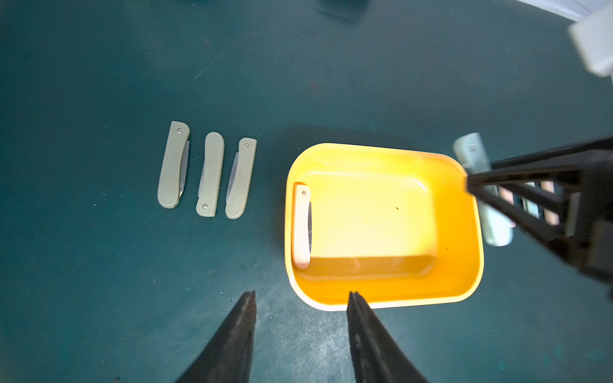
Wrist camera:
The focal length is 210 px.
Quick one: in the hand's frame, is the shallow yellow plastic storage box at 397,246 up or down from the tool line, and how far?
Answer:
Down by 0.117 m
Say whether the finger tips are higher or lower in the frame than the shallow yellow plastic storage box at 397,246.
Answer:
Lower
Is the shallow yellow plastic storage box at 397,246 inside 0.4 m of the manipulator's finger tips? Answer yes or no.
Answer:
Yes
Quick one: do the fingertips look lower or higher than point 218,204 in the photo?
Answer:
Lower
